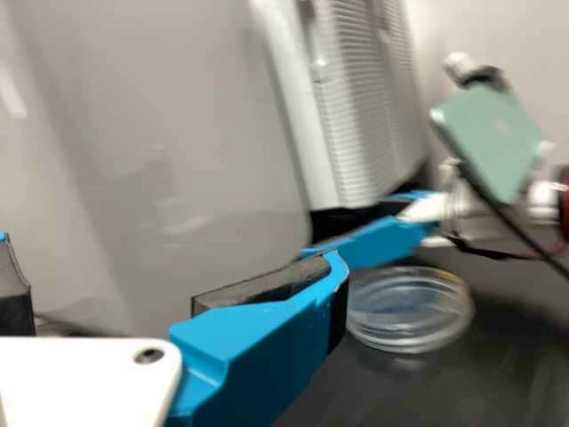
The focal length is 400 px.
> Straight-line distance, the spot at pixel (92,65) to the spot at pixel (408,165), in centimeters?
I get 49.4 centimeters.
> Straight-line distance, the spot at pixel (347,151) to the spot at pixel (268,138), in centimeters?
I get 10.5 centimeters.
> Straight-line distance, the spot at pixel (308,134) to the spot at pixel (219,147), in centimeters?
I get 15.0 centimeters.
